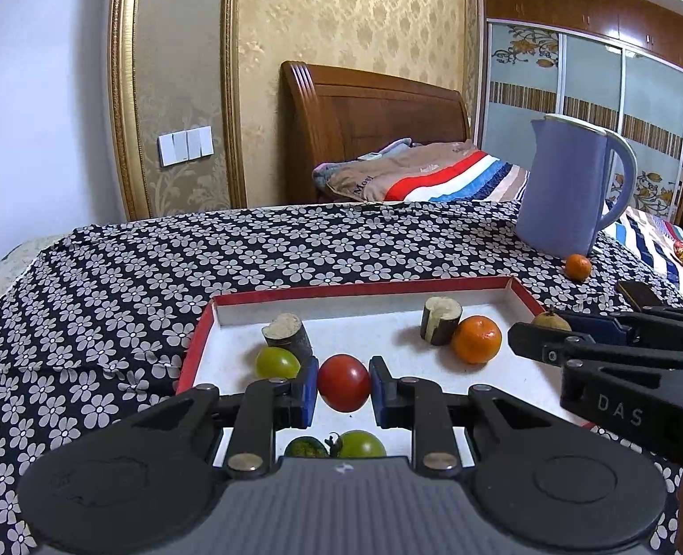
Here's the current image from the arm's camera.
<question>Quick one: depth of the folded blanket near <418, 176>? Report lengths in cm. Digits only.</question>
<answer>117.8</answer>
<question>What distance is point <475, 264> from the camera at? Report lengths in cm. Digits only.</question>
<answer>43.6</answer>
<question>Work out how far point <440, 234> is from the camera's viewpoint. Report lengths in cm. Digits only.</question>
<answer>51.6</answer>
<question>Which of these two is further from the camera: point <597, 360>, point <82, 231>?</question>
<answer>point <82, 231></answer>
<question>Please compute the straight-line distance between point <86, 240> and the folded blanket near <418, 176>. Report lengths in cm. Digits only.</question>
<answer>107.4</answer>
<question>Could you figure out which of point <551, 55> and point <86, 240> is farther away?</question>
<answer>point <551, 55></answer>
